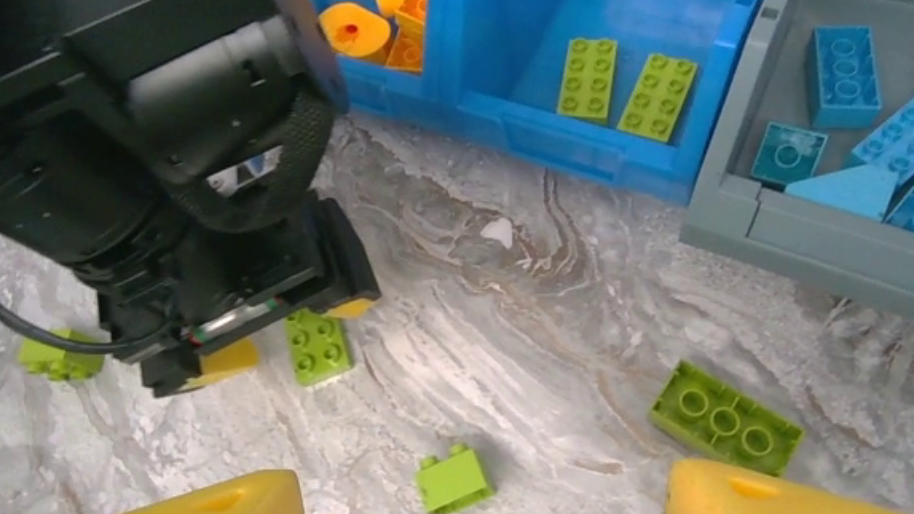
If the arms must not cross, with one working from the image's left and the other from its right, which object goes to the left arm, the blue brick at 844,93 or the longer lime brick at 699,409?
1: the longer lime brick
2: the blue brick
1
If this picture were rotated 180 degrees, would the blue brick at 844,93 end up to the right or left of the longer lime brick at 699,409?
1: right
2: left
2
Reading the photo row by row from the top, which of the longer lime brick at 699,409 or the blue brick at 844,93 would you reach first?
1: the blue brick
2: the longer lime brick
1
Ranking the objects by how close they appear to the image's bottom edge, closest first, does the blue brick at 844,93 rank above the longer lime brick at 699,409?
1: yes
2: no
2
